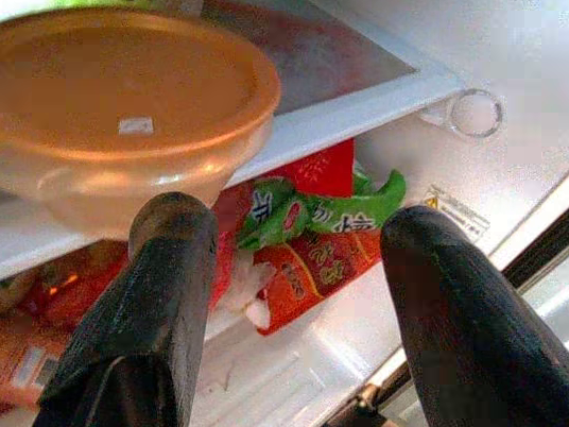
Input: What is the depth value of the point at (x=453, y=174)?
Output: Approx. 43.2 centimetres.
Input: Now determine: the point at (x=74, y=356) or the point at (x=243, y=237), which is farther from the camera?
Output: The point at (x=243, y=237).
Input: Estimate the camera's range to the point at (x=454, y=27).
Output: Approx. 36.8 centimetres.
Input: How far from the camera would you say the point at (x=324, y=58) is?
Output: Approx. 37.1 centimetres.
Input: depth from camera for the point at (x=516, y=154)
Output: Approx. 38.3 centimetres.
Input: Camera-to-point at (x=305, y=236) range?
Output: Approx. 42.1 centimetres.
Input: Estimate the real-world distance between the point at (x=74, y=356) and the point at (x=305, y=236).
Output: Approx. 36.5 centimetres.
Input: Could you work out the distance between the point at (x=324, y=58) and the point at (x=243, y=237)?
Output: Approx. 17.0 centimetres.
